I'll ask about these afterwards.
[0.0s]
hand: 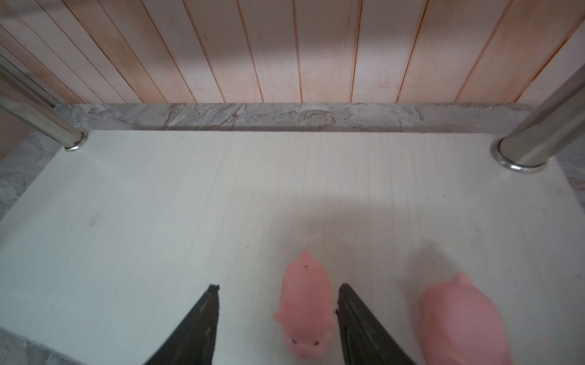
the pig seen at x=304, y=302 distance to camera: 111 mm
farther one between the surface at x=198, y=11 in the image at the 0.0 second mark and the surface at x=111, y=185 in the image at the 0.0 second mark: the surface at x=198, y=11 in the image at the 0.0 second mark
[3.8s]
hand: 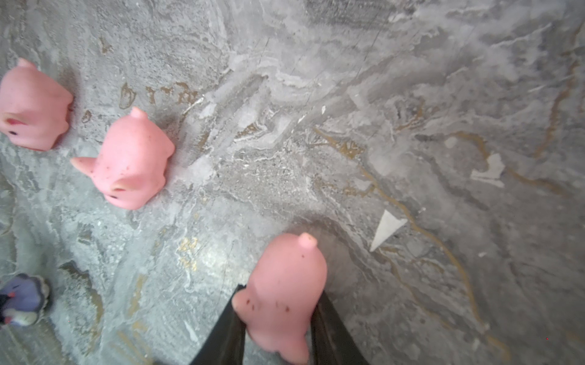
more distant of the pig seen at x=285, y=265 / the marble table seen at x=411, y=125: the marble table
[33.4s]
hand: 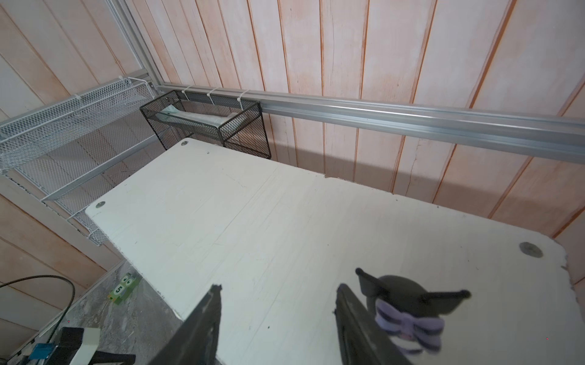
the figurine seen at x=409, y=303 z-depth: 108 mm
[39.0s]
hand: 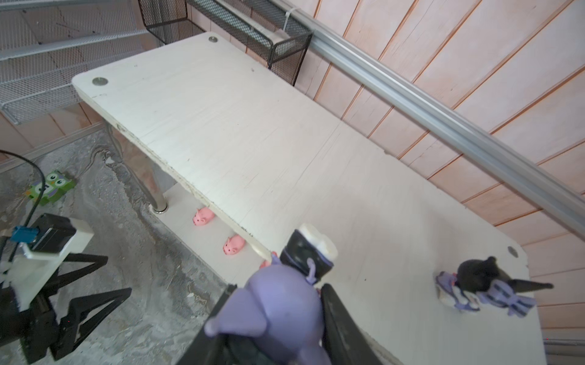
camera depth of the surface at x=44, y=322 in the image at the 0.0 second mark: 160 mm
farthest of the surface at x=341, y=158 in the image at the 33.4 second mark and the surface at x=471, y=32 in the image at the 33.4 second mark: the surface at x=341, y=158 in the image at the 33.4 second mark
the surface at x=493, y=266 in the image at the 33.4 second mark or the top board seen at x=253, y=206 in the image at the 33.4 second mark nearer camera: the surface at x=493, y=266 in the image at the 33.4 second mark
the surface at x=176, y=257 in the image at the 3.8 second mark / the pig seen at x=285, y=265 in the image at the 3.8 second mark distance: 73 mm
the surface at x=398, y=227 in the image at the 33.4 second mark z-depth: 192 mm
